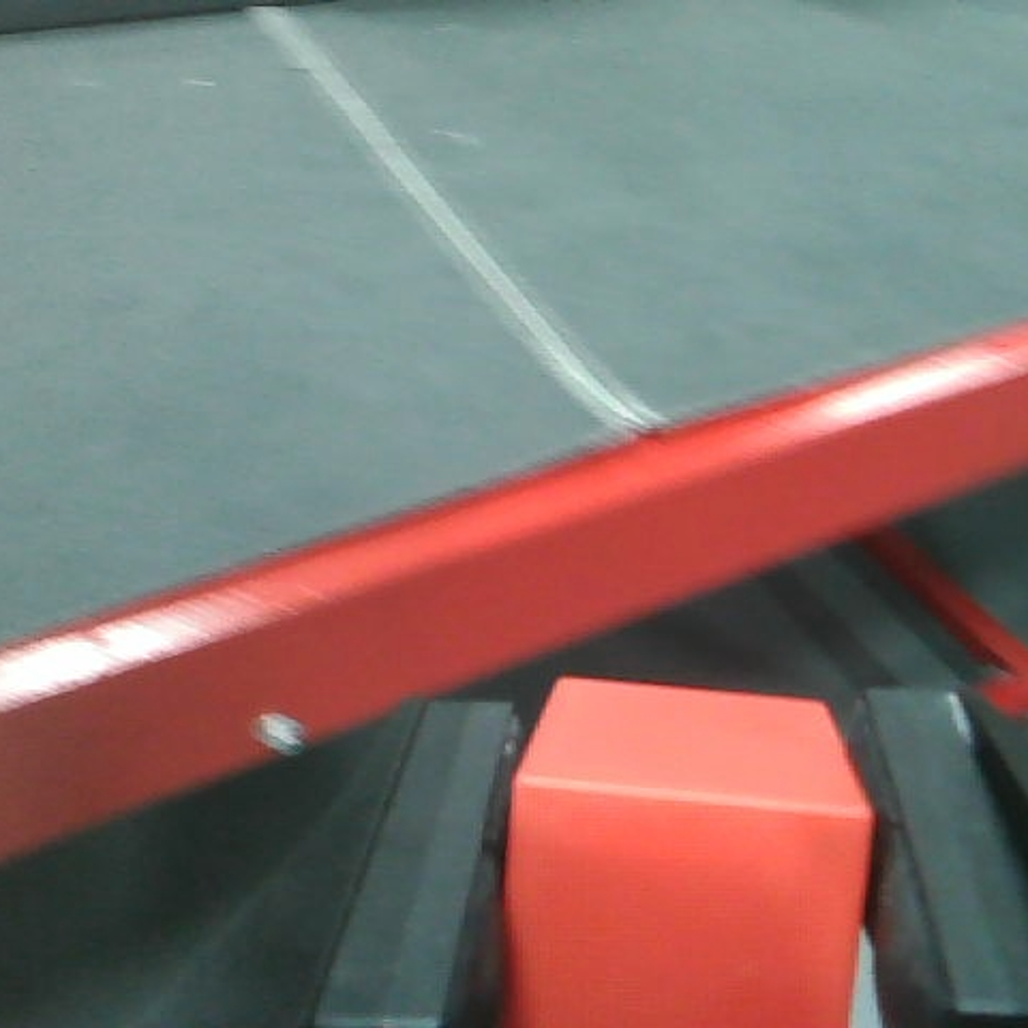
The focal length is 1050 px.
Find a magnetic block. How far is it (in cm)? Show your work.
Pixel: (690, 825)
Opposite edges: (508, 853), (868, 853)
Size in pixels = 868 − 508 = 360 px
Real size ≈ 3.2 cm
Depth = focal length × real size ÷ size in pixels = 1050 × 3.2 ÷ 360 = 9.3 cm
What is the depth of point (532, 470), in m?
0.560
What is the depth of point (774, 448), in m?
0.598
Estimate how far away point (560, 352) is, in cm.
65.2
